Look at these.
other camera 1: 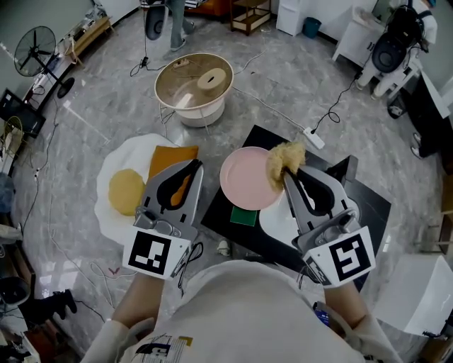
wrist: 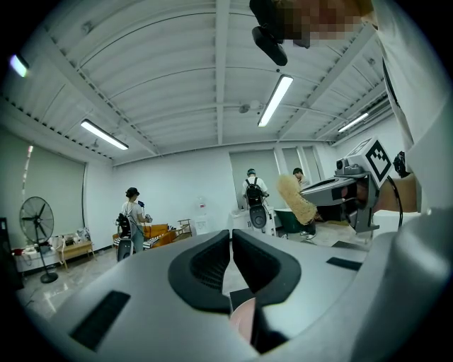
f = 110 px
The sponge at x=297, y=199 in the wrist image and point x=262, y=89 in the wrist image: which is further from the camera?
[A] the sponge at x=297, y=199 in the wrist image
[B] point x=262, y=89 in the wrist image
B
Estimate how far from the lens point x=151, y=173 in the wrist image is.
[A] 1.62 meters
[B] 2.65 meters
B
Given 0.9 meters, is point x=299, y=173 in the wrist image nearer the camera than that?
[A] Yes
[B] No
B
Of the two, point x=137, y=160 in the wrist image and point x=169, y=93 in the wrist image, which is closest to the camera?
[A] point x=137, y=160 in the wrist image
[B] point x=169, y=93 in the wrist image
B
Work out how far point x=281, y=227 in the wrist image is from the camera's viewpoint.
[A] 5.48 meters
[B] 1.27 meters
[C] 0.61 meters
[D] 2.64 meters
D
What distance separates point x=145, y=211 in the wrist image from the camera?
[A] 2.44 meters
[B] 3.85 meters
A
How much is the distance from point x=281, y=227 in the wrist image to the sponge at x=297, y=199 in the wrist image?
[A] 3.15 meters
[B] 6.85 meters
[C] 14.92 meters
A
